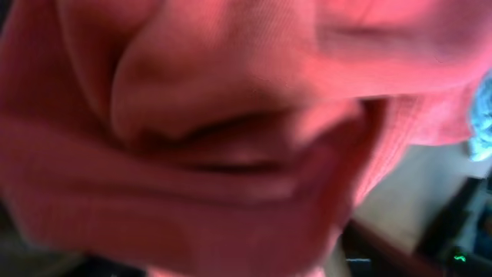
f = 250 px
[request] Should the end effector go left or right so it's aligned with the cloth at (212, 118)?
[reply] Left
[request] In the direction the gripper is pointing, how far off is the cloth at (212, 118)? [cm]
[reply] 1.4 centimeters
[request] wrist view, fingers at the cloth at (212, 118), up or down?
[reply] Up
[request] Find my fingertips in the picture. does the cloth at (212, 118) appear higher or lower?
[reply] Higher
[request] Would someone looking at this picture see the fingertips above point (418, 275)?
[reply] Yes
